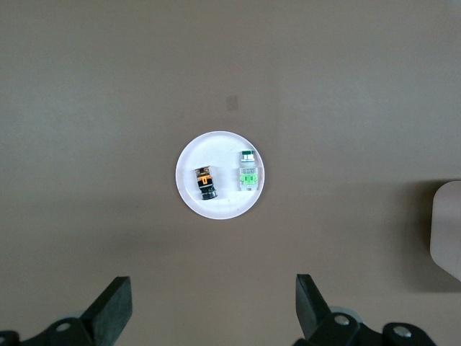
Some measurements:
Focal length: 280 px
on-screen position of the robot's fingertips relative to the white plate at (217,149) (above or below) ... Below.
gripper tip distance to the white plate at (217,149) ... 44 centimetres.
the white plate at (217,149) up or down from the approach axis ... Up.
